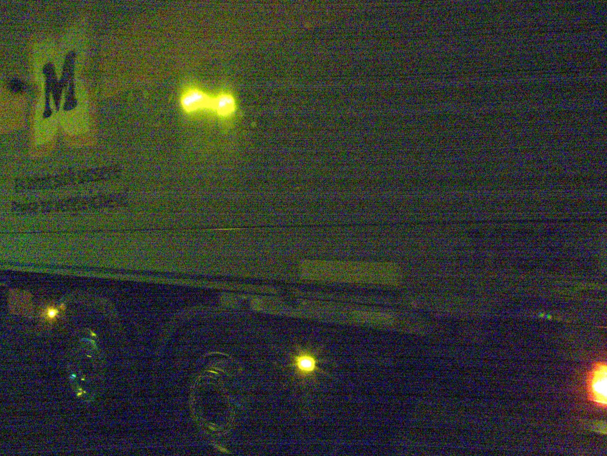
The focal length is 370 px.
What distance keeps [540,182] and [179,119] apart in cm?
188

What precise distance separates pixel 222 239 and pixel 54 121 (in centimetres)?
205

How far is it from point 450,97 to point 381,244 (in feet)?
2.01

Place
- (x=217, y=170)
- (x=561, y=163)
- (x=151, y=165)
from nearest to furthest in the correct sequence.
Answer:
(x=561, y=163), (x=217, y=170), (x=151, y=165)

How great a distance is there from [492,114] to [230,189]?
4.24ft

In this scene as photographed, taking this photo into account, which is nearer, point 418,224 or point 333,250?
point 418,224

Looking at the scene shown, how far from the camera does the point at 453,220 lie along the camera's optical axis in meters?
1.36

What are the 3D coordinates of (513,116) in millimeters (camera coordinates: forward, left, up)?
(1220, -679, 345)

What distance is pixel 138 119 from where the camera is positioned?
8.08ft

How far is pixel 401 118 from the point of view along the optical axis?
1.59 m

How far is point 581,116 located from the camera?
114 cm

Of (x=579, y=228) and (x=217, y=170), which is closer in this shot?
(x=579, y=228)

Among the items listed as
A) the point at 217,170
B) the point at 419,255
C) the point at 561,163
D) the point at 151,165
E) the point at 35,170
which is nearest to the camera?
the point at 561,163

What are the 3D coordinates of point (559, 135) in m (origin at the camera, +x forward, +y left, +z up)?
(1.20, -0.81, 0.28)

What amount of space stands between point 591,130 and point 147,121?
228 cm

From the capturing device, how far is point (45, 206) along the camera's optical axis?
304cm

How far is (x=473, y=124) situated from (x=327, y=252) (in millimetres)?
737

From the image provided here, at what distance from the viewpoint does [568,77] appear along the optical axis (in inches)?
45.1

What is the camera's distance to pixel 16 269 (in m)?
3.42

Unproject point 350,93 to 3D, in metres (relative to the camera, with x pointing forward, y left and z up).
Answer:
(1.49, -0.19, 0.51)

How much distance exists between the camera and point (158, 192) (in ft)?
7.71

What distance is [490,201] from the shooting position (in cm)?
131

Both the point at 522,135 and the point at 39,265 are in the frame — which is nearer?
the point at 522,135
